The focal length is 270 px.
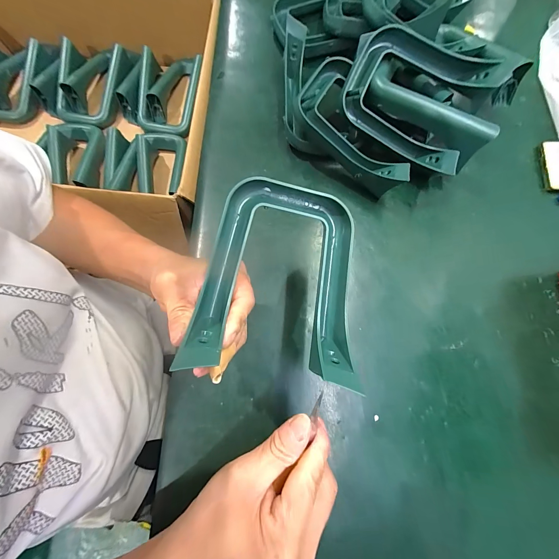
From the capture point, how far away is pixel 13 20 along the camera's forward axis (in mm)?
517

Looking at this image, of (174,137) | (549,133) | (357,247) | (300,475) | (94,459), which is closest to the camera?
(300,475)

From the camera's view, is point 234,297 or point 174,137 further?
point 174,137

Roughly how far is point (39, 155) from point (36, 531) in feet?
1.145

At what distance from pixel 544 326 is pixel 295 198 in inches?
13.14

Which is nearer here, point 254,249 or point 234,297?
point 234,297

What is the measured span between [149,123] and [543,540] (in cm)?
79.5

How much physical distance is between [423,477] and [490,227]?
31.7 centimetres

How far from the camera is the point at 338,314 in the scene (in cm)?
24.6

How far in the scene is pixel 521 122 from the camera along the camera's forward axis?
15.73 inches

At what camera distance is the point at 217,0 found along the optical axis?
45.8 centimetres

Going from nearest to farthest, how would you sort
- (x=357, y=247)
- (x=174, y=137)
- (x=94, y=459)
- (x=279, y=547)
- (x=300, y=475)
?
1. (x=279, y=547)
2. (x=300, y=475)
3. (x=94, y=459)
4. (x=357, y=247)
5. (x=174, y=137)

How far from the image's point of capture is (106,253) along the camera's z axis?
284 millimetres

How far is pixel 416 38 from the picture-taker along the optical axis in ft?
1.021

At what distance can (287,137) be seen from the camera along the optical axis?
367mm

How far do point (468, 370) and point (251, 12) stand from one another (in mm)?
619

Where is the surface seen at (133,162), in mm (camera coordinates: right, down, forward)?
(-267, -214, 499)

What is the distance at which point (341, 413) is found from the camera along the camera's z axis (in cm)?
29.6

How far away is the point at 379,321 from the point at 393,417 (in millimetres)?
104

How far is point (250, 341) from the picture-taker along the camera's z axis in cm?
31.2

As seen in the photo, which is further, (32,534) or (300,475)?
(32,534)

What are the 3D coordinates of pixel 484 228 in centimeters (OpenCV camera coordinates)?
(27.6, -6.9, 36.7)

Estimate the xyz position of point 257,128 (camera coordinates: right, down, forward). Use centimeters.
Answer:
(-3.2, -21.8, 39.5)
